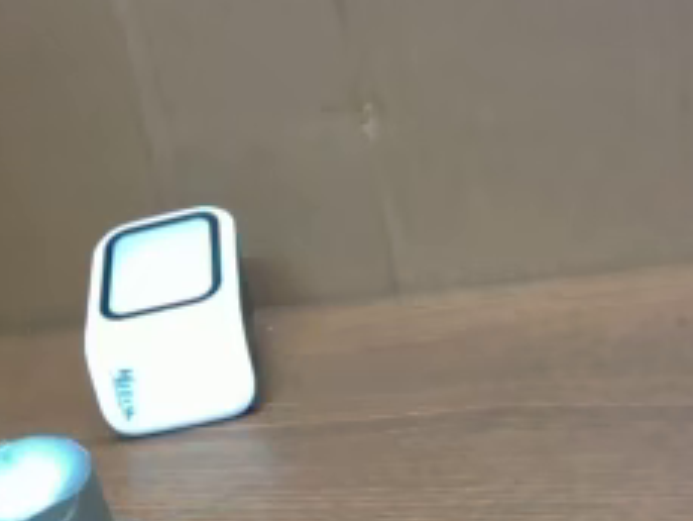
Q: What depth does the camera see the surface at [688, 7] at?
A: I'd estimate 55.3 centimeters.
Q: From where this photo was taken, how far away is the surface at [74, 519]?
A: Its depth is about 17.2 centimeters.
Q: What's the depth of the surface at [491, 231] in this frame?
A: Approximately 62.6 centimeters.
Q: What is the direct line distance between the surface at [688, 7] and the surface at [391, 213]?
A: They're about 19.8 centimeters apart.
Q: Which is at a greater distance from the camera, the surface at [467, 510] or the surface at [500, 177]?
A: Probably the surface at [500, 177].
Q: I want to know how far the surface at [74, 519] is from the surface at [491, 231].
A: Roughly 47.8 centimeters in a straight line.
Q: Please give distance of the surface at [467, 510] from the surface at [552, 40].
A: Best guess: 28.0 centimeters.
